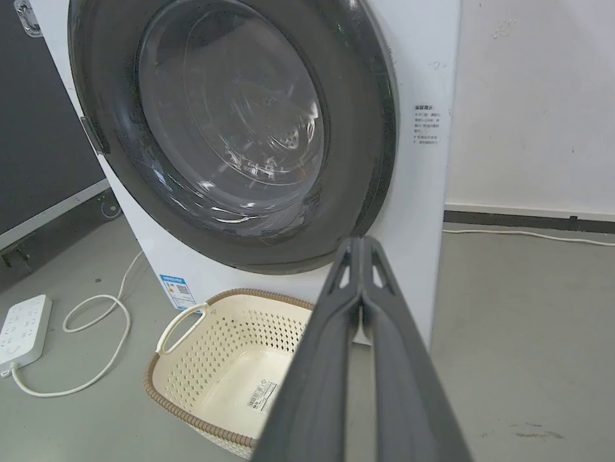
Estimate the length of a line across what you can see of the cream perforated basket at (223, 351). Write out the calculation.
True size: about 25.2 cm
Edge pixels: (192, 426), (250, 289)
Size in the image = sqrt((250 - 192)^2 + (426 - 289)^2) = 149 px
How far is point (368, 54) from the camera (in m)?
0.311
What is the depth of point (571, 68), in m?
0.734
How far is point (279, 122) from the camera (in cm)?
45.8
